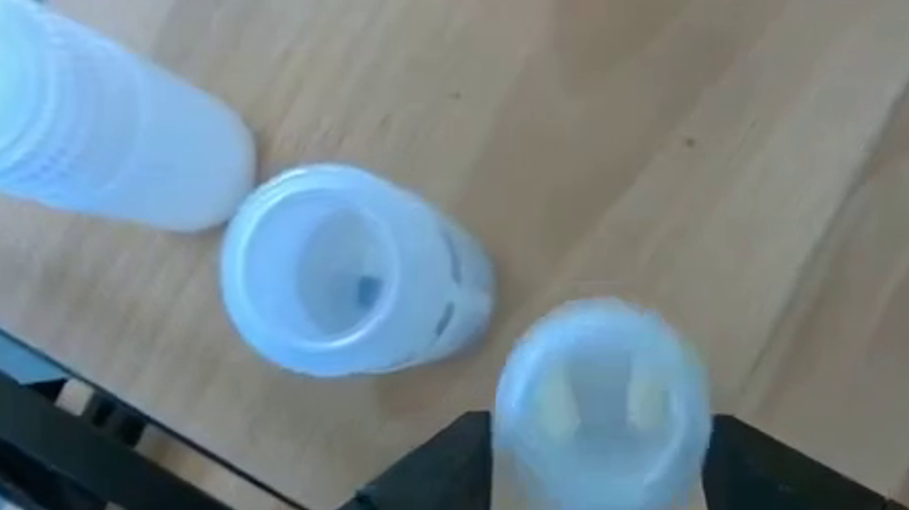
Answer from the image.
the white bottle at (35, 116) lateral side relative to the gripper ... Left
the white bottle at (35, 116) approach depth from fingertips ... 0.013 metres
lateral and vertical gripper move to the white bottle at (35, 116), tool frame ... 0.092 metres left, then 0.052 metres up
